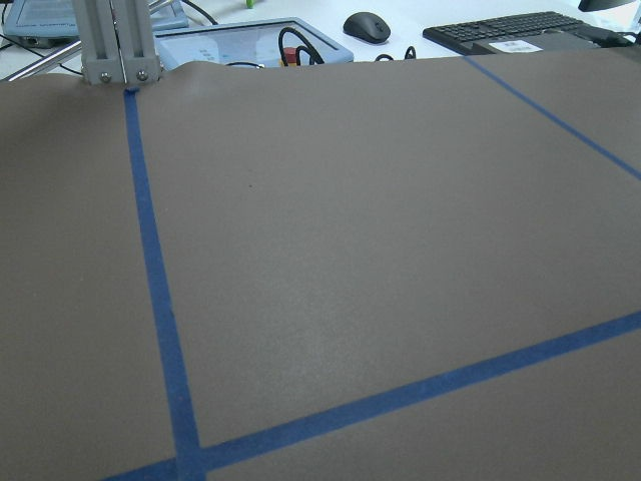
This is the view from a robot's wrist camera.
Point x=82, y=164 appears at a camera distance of 35.1 cm.
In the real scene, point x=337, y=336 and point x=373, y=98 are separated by 31.5 cm, point to point.
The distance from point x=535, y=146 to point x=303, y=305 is 30.3 cm.
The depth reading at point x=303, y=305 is 26.5 cm.
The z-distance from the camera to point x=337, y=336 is 25.1 cm.
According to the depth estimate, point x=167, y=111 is 42.1 cm from the camera.
